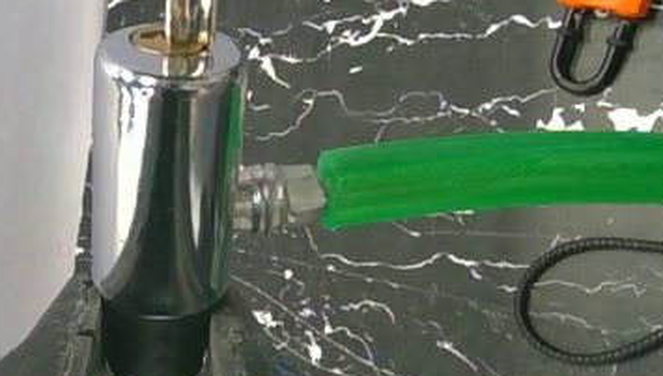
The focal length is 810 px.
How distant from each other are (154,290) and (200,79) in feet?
0.109

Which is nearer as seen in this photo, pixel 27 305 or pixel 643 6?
pixel 643 6

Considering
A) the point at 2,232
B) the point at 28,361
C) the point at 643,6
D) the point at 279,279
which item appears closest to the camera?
the point at 28,361

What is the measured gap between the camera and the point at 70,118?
72.7 centimetres

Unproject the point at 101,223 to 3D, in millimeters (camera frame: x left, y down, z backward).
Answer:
(34, 5, -114)

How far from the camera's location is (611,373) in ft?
1.394

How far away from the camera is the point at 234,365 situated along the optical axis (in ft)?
0.323

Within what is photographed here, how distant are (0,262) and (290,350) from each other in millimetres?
299

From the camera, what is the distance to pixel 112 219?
0.112 m

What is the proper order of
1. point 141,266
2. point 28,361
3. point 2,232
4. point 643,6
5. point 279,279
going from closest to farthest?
point 28,361, point 141,266, point 643,6, point 279,279, point 2,232

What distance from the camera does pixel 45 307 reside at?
723 millimetres

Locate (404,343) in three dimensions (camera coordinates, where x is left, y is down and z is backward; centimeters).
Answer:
(-4.1, 9.2, -49.6)

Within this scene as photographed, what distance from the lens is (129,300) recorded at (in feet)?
0.388

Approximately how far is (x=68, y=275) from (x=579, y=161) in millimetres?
671

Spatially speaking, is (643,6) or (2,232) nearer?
(643,6)

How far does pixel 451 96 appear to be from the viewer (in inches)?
19.45

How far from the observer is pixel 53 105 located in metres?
0.711

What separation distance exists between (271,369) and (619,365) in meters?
0.360

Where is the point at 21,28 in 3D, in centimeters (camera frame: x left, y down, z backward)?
(27.3, -14.1, -67.9)

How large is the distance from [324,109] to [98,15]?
0.985 ft

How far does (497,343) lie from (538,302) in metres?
0.032

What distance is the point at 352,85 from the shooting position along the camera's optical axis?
538mm

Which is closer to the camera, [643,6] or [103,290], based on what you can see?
[103,290]
